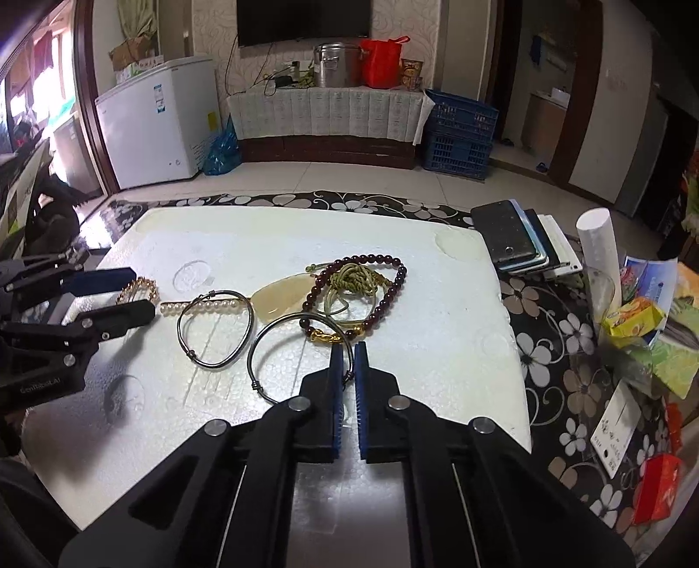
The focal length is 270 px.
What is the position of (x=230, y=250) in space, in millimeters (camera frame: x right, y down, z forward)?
(-84, -27, 182)

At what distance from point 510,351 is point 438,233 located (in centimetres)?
10.8

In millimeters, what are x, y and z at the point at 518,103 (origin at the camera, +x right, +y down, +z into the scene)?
(1939, -2059, 2016)

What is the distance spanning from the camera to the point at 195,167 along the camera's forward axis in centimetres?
143.8

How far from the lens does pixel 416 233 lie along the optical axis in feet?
0.655

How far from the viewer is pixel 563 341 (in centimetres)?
23.7

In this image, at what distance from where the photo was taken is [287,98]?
4.009 ft

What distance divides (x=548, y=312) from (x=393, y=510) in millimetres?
305

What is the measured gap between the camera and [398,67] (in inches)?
42.97

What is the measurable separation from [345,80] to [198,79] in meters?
0.965

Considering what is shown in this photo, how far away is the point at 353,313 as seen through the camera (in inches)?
5.69

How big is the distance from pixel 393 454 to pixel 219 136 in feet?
6.823

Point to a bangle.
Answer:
(279, 349)

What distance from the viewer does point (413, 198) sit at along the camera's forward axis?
1.271 metres

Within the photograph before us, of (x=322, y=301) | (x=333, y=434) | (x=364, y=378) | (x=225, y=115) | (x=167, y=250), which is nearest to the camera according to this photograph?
(x=333, y=434)

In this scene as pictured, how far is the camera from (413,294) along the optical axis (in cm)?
15.9

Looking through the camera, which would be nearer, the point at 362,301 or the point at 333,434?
the point at 333,434

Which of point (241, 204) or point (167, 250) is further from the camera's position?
point (241, 204)
